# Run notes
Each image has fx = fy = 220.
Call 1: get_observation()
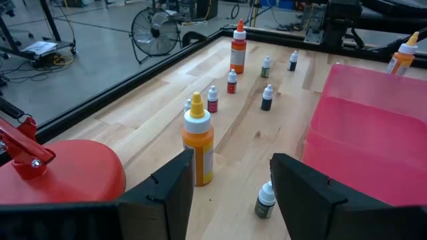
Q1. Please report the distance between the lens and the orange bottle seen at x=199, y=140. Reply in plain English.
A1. Maybe 22.7 cm.

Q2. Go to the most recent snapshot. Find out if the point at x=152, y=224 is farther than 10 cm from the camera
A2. no

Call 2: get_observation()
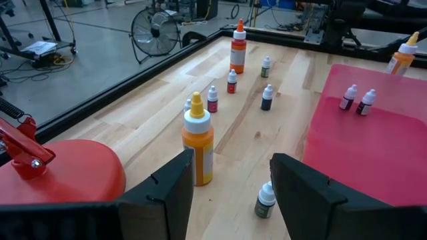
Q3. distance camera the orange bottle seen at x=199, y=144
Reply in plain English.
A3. Looks like 22.9 cm.

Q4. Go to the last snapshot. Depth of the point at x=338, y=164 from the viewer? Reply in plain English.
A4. The depth is 30.2 cm.

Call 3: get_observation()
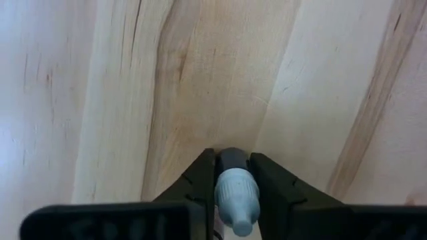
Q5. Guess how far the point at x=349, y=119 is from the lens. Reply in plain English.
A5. The camera is 11.7 cm from the point at x=349, y=119.

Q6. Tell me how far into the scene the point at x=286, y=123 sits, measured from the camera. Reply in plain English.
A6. The depth is 11.9 cm.

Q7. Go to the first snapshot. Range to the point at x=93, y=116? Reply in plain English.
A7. The camera is 38.0 cm from the point at x=93, y=116.

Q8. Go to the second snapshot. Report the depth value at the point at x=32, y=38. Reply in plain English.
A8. Its depth is about 214.8 cm.

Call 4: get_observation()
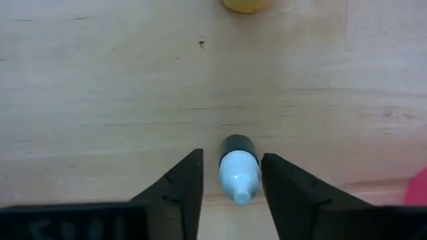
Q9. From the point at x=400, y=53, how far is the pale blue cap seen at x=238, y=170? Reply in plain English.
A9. Roughly 12.7 cm in a straight line.

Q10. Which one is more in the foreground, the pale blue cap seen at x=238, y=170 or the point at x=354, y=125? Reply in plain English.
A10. Looks like the pale blue cap seen at x=238, y=170.

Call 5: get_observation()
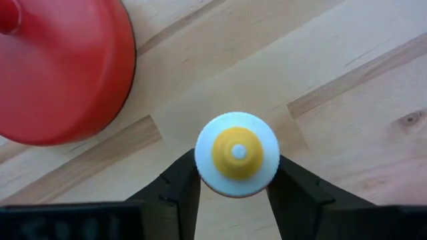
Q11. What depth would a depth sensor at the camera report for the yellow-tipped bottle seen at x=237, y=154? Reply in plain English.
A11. 7.6 cm or so.

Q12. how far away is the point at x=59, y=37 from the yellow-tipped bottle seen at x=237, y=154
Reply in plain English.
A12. Estimated: 16.5 cm.

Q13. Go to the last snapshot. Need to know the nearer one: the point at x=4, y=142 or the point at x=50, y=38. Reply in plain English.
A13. Closer: the point at x=50, y=38

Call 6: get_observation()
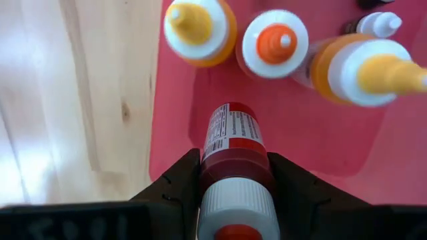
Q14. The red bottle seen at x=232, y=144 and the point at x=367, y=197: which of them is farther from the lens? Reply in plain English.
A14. It would be the point at x=367, y=197.

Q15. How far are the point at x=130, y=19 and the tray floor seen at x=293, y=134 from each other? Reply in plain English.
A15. I'd say 19.6 cm.

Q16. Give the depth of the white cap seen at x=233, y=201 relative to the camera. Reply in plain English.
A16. Roughly 6.5 cm from the viewpoint.

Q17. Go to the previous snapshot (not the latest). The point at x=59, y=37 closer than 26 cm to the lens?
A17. yes

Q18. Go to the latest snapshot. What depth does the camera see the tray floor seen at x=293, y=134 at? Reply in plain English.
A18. Somewhere near 20.5 cm.

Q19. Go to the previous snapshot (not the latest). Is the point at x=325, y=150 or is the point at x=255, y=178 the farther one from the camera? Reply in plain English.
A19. The point at x=325, y=150 lies farther out.

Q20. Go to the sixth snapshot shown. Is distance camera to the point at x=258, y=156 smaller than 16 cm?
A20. yes

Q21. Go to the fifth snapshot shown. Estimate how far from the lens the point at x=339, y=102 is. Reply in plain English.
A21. Roughly 17.7 cm from the viewpoint.

